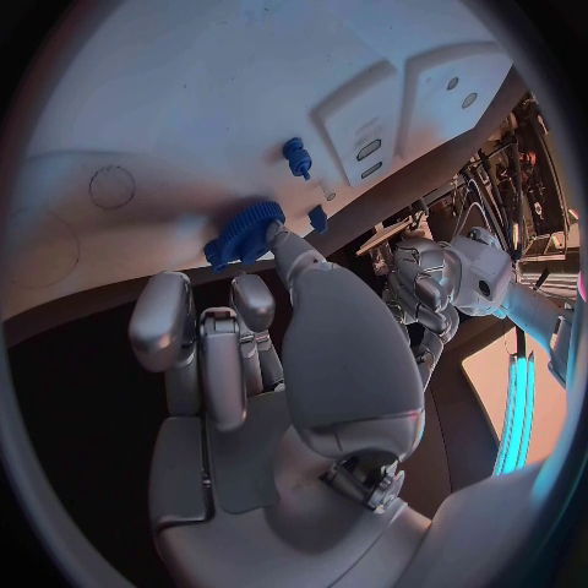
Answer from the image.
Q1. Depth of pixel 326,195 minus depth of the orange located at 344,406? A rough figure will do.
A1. No orange in view, so I can't say.

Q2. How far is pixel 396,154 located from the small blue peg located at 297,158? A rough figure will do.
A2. 127 millimetres

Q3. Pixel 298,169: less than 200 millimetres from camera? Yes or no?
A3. yes

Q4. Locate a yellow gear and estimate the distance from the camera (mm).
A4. This photo doesn't show any yellow gear.

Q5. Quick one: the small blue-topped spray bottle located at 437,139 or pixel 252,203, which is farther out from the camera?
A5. I don't see a small blue-topped spray bottle.

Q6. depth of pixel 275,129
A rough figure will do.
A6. 70 millimetres

